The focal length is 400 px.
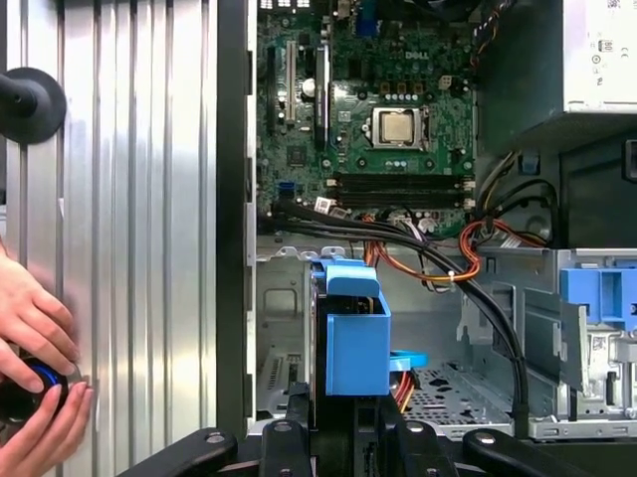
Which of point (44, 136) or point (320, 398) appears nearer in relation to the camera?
point (320, 398)

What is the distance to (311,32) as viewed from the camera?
0.43 m

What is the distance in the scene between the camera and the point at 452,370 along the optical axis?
17.17 inches

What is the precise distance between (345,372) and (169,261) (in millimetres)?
365

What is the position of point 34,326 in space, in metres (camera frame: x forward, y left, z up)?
(0.389, 0.284, -0.084)

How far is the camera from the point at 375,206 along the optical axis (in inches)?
16.73

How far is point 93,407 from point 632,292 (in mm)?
525

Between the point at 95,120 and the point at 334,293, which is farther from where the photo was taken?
the point at 95,120

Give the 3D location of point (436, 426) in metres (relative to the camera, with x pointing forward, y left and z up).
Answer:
(0.289, -0.087, -0.136)

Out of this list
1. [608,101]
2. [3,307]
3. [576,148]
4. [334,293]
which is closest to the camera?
[334,293]

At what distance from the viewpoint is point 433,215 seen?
42.5 cm

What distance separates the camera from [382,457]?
0.11 meters

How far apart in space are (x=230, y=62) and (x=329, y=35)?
140 millimetres

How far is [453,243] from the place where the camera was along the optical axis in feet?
1.43

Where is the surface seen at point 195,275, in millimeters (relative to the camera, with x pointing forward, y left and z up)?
(439, 138, -37)

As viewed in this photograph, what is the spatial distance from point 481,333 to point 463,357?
7.1 centimetres

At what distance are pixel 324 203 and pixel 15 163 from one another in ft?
1.16

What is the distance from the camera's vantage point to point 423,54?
1.420 ft

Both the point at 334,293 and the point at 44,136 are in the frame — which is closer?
the point at 334,293

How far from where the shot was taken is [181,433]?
43.7 cm

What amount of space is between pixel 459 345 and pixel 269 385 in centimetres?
22.9

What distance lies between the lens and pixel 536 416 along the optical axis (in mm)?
317

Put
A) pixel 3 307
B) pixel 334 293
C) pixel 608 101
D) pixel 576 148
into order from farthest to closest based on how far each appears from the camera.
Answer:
pixel 576 148, pixel 3 307, pixel 608 101, pixel 334 293
